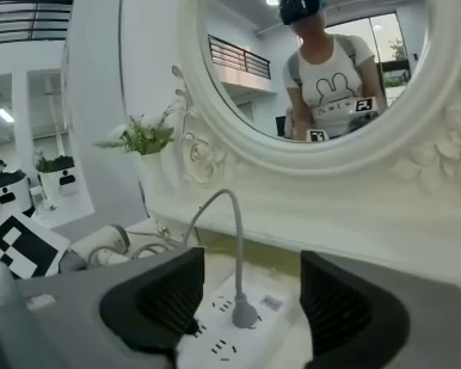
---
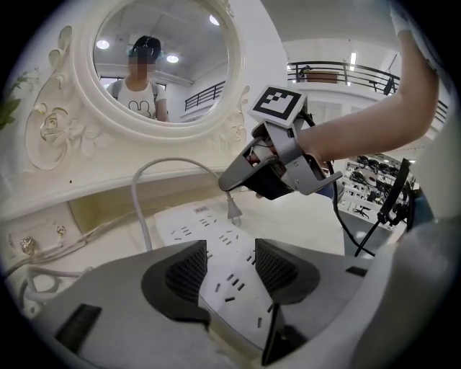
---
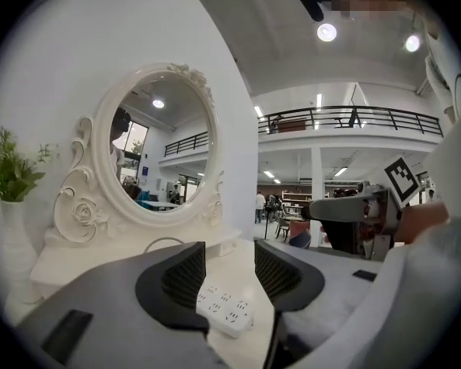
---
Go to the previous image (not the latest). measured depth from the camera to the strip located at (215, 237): 13 centimetres.
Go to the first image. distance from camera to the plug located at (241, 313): 17 centimetres.
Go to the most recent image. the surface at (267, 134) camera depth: 338 centimetres.
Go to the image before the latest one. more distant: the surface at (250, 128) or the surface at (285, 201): The surface at (250, 128).
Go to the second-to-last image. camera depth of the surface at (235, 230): 14 centimetres.
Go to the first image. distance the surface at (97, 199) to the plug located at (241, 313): 85 centimetres.
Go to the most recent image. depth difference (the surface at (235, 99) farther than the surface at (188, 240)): 38 centimetres.
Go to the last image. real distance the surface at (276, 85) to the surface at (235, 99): 438 centimetres.
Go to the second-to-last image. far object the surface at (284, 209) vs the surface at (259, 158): The surface at (284, 209).
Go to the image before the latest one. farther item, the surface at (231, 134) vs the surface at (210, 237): The surface at (231, 134).
